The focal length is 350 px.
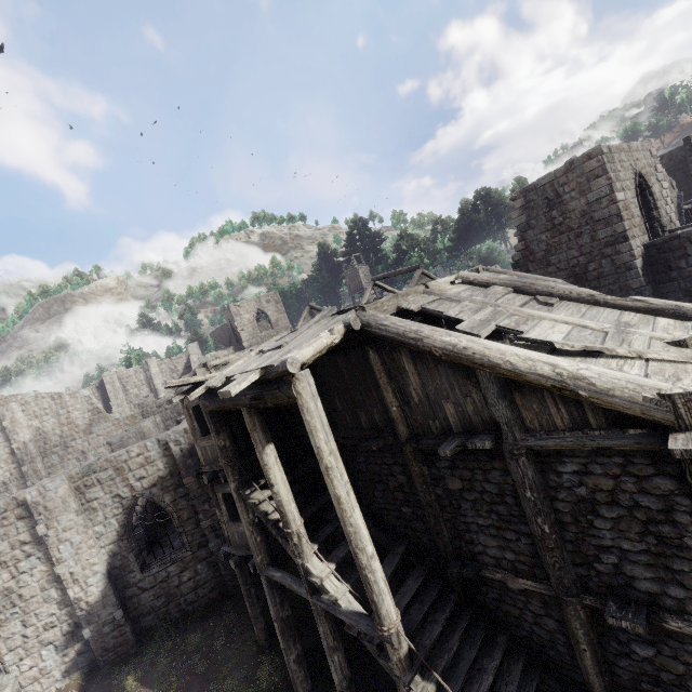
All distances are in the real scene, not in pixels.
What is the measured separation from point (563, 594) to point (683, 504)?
267 cm

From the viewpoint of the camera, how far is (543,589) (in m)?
6.42

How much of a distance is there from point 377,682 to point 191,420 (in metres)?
9.21

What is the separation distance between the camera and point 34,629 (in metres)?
12.9

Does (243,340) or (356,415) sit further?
(243,340)

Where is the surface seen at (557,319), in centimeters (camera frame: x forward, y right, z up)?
(749, 457, 57)

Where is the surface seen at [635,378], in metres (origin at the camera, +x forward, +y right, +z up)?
(4.86, 4.07, -0.46)

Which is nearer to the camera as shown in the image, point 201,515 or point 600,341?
point 600,341

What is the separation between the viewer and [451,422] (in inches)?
277

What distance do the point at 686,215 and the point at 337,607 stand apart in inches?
1089

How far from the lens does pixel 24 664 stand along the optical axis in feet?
41.7

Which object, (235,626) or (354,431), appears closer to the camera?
(354,431)

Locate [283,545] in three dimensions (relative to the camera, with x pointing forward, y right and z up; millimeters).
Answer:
(8602, -1546, -4959)

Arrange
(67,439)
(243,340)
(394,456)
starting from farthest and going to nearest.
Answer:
(243,340), (67,439), (394,456)

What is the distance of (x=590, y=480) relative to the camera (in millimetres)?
5512

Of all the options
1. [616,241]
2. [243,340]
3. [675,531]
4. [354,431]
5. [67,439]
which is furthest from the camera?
[243,340]

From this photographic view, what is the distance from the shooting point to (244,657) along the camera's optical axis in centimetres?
1195

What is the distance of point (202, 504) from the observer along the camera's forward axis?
48.1 feet

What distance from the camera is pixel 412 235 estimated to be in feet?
235

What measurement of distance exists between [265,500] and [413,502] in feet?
13.0

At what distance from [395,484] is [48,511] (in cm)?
1343

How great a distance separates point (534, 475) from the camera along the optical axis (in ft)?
19.7

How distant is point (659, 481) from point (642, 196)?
17747 millimetres
